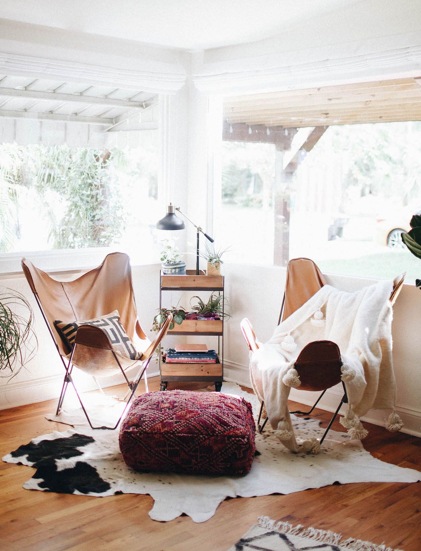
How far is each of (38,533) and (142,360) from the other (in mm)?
1370

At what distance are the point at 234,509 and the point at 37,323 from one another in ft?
6.63

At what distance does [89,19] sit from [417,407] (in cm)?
316

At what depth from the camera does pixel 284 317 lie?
12.6ft

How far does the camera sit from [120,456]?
307cm

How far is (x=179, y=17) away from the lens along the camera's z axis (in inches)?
140

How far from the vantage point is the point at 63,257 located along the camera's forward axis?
4109mm

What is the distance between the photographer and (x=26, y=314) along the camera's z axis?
12.8 feet

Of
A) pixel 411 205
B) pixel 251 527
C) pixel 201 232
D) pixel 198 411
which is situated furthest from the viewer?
pixel 201 232

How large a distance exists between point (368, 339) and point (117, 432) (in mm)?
1564

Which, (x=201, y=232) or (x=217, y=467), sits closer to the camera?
(x=217, y=467)

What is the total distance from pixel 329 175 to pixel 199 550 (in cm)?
260

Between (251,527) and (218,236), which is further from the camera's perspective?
(218,236)

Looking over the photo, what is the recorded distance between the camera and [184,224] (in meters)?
4.18

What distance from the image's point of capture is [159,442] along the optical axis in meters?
2.83

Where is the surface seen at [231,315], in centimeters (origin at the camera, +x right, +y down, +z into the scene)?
(16, 31, 451)

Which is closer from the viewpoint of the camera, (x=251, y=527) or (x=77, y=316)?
(x=251, y=527)

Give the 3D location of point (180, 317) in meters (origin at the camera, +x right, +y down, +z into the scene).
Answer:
(-0.21, 0.29, 4.03)

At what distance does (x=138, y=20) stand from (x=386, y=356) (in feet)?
8.40

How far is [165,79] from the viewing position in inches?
172

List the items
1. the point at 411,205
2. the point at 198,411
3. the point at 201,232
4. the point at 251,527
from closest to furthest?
the point at 251,527
the point at 198,411
the point at 411,205
the point at 201,232

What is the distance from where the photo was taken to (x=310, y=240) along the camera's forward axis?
13.4 ft

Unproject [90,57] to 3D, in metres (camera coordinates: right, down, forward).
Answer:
(-0.84, -1.52, 4.00)
